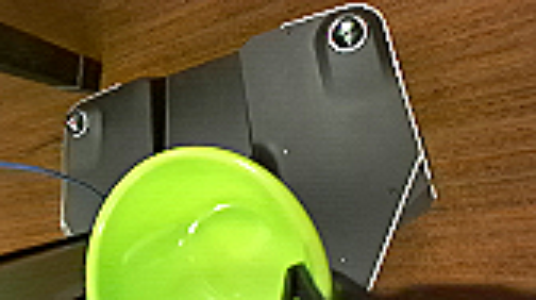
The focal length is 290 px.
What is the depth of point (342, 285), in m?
0.103
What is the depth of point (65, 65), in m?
0.886
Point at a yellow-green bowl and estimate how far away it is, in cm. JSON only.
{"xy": [199, 231], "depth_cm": 16.7}
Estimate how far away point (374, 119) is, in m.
0.395
